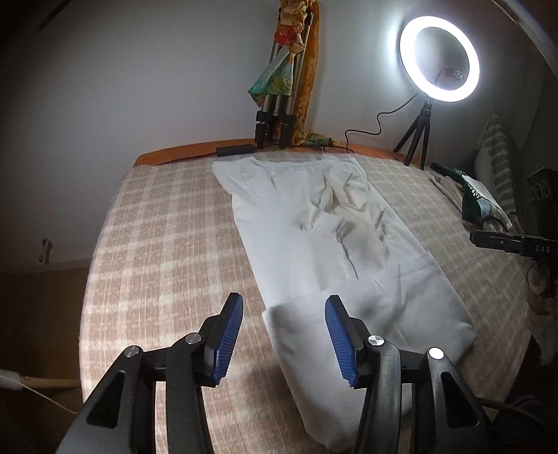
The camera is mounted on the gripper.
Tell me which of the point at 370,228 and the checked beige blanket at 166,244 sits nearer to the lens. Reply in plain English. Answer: Measured from the camera, the closer of the point at 370,228 and the checked beige blanket at 166,244 is the checked beige blanket at 166,244.
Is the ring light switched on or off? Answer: Switched on
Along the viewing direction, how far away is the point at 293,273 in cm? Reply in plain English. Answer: The point at 293,273 appears at a camera distance of 21.1 cm.
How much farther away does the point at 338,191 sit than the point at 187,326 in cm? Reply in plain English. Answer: The depth of the point at 338,191 exceeds that of the point at 187,326 by 11.9 cm.
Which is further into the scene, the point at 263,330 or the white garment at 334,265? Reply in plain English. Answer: Between the point at 263,330 and the white garment at 334,265, the more distant from the lens is the white garment at 334,265.
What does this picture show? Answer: A white garment lies on a surface covered with checked beige fabric, with black gripper fingers with blue pads in the foreground and a glowing ring light on a tripod behind.
